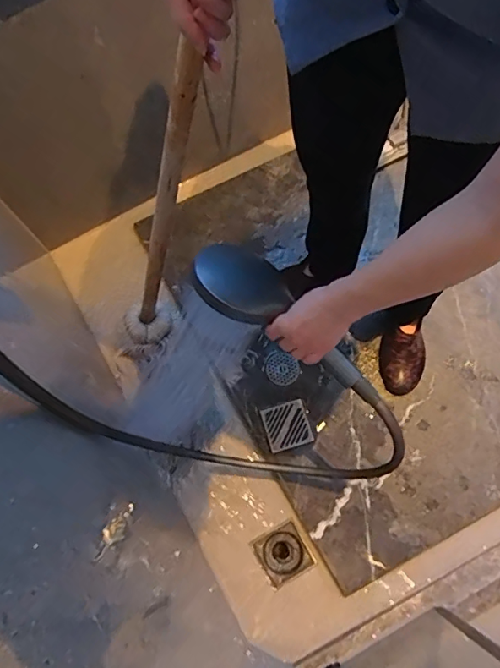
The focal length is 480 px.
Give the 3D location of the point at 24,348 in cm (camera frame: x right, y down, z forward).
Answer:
(-47.8, 3.1, 101.2)

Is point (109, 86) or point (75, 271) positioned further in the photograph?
point (75, 271)

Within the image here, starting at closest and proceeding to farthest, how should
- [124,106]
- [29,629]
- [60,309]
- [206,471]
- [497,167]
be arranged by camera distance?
[29,629] → [497,167] → [124,106] → [206,471] → [60,309]

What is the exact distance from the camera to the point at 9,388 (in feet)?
1.50

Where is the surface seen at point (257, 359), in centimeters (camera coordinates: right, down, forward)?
(1.5, 5.5, 101.4)

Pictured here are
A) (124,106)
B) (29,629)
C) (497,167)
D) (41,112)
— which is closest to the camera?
(29,629)

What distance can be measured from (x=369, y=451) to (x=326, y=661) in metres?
0.38

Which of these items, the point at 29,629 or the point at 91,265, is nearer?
the point at 29,629

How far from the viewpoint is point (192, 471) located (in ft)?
3.21

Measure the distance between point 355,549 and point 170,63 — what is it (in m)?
0.97

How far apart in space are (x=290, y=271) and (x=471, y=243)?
693 millimetres

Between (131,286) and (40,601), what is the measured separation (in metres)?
0.82

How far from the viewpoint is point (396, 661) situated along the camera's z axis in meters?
0.84

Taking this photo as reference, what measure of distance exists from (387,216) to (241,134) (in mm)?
390

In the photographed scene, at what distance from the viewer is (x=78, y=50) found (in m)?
0.73

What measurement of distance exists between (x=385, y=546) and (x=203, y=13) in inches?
35.32

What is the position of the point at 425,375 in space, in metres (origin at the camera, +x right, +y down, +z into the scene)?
(0.366, 0.087, 0.996)

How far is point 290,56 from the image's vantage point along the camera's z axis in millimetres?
523

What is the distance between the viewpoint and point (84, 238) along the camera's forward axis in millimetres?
1095

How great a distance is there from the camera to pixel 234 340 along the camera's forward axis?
102.2 cm

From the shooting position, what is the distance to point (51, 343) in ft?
3.41

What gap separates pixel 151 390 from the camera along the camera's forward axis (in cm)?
97.4

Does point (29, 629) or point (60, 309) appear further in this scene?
point (60, 309)
